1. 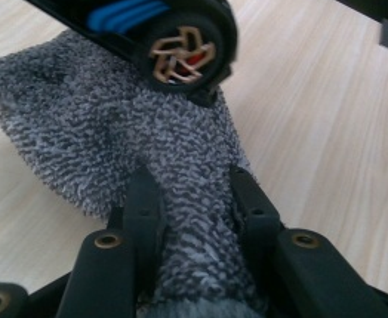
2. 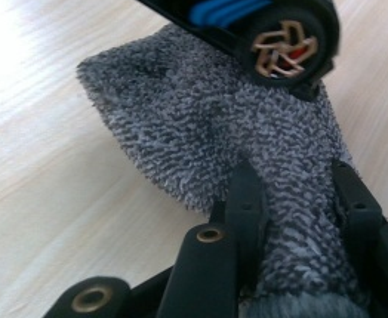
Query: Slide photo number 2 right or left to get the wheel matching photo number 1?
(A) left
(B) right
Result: (A)
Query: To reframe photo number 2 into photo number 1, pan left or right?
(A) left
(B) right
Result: (B)
